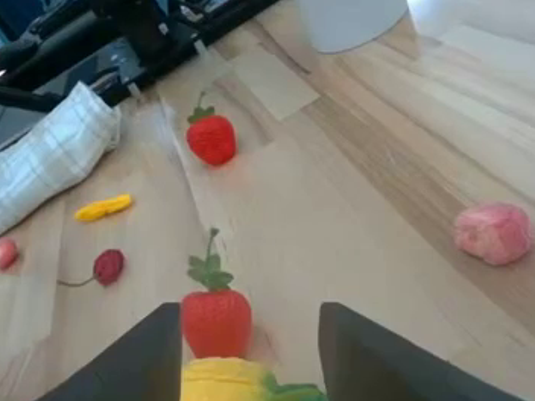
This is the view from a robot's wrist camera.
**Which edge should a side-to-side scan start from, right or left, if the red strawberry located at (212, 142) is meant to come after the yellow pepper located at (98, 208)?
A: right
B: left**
B

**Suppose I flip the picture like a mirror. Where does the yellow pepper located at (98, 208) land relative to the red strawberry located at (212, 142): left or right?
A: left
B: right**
B

